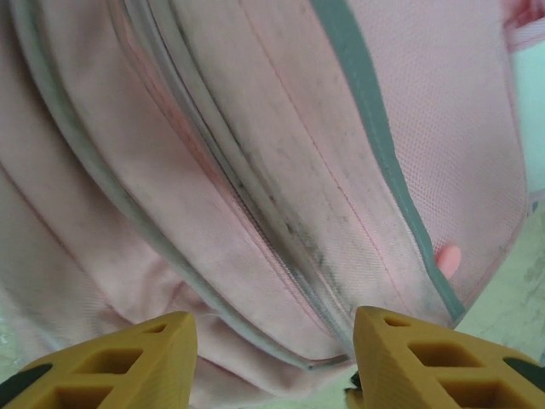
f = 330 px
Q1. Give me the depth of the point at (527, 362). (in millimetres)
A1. Looks like 61 millimetres.

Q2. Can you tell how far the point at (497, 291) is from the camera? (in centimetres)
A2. About 42.2 centimetres.

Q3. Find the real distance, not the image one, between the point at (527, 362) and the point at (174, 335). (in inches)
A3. The distance is about 2.8 inches.

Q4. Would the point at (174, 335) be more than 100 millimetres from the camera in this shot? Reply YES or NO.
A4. NO.

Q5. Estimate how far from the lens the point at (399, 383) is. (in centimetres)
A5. It's about 6.2 centimetres away.

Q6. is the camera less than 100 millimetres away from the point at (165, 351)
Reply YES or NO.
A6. YES.

